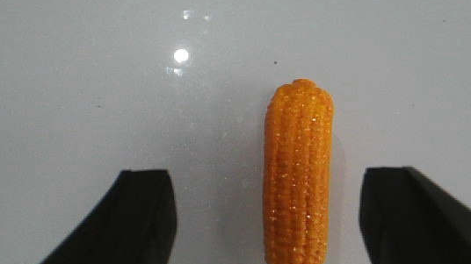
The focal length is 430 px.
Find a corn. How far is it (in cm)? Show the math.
Position in the image: (298, 134)
Endpoints: (264, 189), (328, 192)
Apparent size = √((328 - 264)² + (192 - 189)²) = 64 px
True size ≈ 3.9 cm
Distance = focal length · true size / apparent size = 430 · 3.9 / 64 = 26.2 cm
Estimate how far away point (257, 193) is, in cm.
30.1
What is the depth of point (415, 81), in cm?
33.8
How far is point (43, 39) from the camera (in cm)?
36.1
